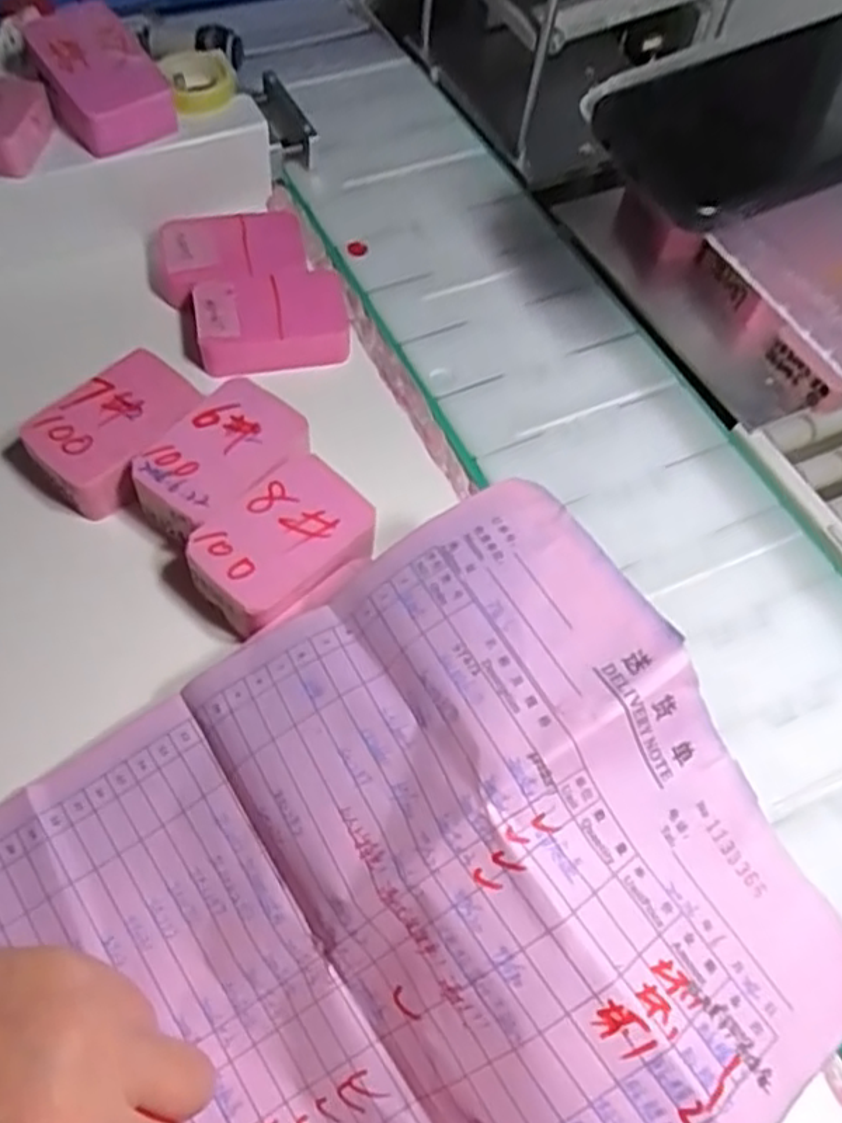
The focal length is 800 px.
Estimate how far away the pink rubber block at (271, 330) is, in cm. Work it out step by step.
Edge pixels: (194, 330), (348, 313)
Physical size ~ 7.6 cm
Size in the image = sqrt((348 - 194)**2 + (330 - 313)**2) = 155 px
Distance = focal length * physical size / size in the image = 800 * 7.6 / 155 = 39.2 cm
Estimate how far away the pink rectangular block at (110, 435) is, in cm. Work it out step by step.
Edge pixels: (52, 487), (172, 367)
Physical size ~ 7.5 cm
Size in the image = sqrt((172 - 52)**2 + (487 - 367)**2) = 170 px
Distance = focal length * physical size / size in the image = 800 * 7.5 / 170 = 35.3 cm
